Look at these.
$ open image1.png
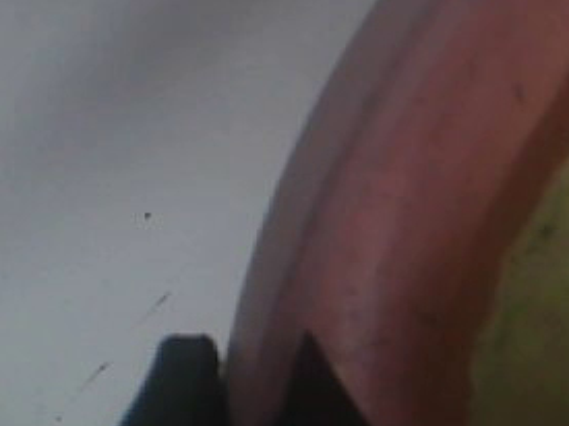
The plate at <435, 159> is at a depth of 12 centimeters.
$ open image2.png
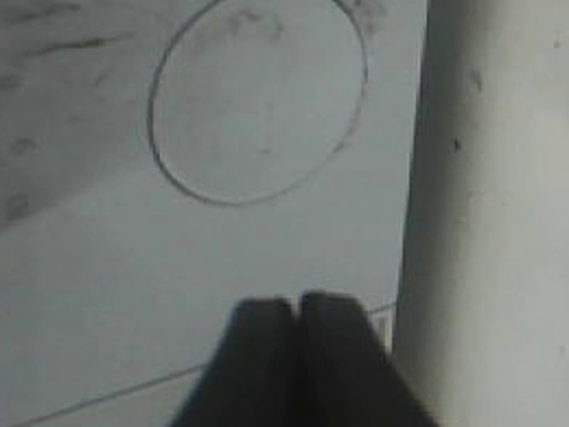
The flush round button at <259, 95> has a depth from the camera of 16 centimeters.
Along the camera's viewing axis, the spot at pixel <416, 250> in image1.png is 12 centimeters out.
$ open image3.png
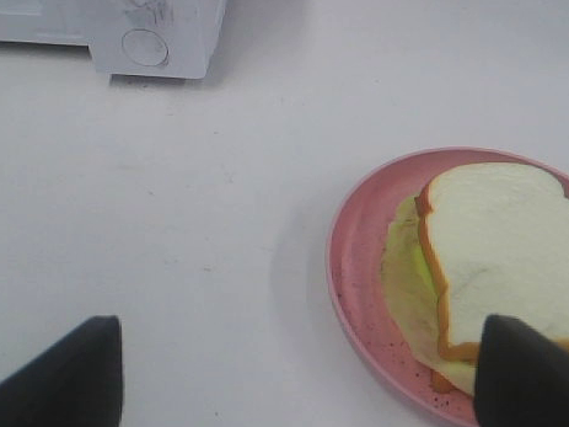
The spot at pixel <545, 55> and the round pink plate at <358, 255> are 30 centimeters apart.
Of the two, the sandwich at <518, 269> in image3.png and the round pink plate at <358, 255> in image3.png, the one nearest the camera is the sandwich.
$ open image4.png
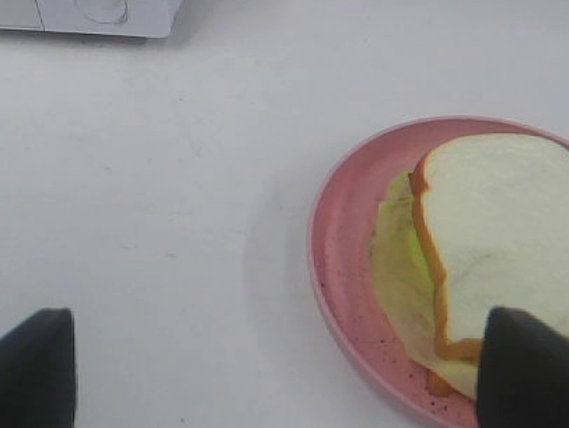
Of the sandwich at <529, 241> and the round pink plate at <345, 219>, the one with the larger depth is the round pink plate.
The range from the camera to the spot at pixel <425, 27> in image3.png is 59 centimeters.
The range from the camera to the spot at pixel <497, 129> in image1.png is 12 centimeters.
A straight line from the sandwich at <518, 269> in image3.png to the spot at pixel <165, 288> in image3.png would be 22 centimeters long.
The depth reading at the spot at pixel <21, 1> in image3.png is 49 centimeters.
